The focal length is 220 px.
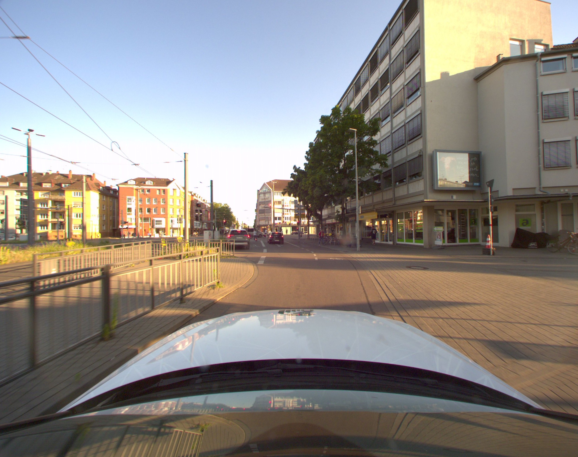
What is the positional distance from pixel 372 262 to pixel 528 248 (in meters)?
11.7

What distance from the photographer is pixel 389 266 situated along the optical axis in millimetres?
8529

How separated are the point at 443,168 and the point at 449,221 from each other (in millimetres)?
6548

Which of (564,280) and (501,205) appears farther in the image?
(501,205)

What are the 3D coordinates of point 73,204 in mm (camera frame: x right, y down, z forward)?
(-65921, -6693, 65040)

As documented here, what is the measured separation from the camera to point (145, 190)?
71.3m

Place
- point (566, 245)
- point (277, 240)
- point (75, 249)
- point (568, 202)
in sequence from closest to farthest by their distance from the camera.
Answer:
1. point (75, 249)
2. point (566, 245)
3. point (568, 202)
4. point (277, 240)

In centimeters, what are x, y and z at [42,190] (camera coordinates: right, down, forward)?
(-7518, -1085, 6485)

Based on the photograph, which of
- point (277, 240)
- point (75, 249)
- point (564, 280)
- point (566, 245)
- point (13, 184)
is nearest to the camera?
point (75, 249)

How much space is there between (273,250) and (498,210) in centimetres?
1600

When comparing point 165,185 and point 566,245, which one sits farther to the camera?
point 165,185

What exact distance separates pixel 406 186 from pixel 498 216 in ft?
20.3

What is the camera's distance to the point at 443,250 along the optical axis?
46.3 feet

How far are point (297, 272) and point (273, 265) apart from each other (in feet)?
5.93

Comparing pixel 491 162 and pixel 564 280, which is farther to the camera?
pixel 491 162

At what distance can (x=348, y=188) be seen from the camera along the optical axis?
16987 mm

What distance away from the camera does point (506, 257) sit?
11.1 meters

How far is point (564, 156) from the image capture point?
542 inches

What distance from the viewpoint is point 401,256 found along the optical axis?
11.5 m

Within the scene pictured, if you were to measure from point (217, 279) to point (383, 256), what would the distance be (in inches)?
369

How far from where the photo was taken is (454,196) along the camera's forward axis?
51.8 ft

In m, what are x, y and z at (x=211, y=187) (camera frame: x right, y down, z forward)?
(-8.10, -3.91, 21.44)

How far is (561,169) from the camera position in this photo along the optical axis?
13.9 metres
